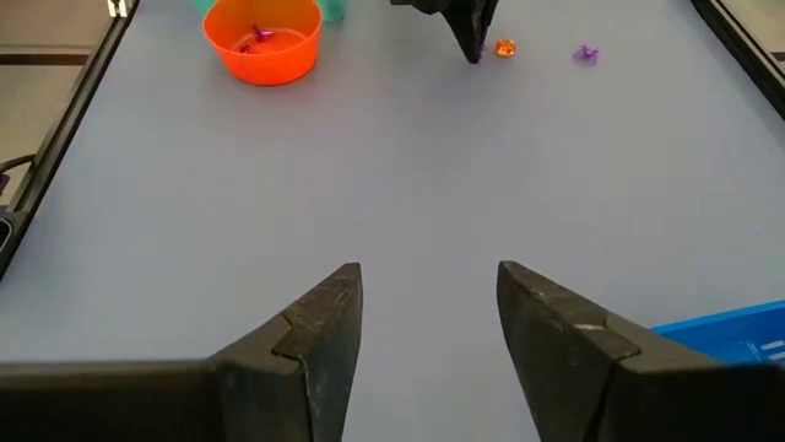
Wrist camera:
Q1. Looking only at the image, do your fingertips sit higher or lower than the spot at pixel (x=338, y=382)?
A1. The fingertips are higher in the image.

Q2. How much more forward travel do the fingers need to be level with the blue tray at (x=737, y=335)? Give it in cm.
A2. Roughly 12.9 cm.

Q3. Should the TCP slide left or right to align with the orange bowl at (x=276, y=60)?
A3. From what I can see, left.

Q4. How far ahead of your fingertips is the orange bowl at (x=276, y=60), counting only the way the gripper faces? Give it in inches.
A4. Looks like 12.3 in.

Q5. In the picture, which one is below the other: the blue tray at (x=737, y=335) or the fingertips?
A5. The blue tray at (x=737, y=335) appears below the fingertips in the picture.

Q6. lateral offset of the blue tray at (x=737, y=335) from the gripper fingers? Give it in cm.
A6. Maybe 22.9 cm right.

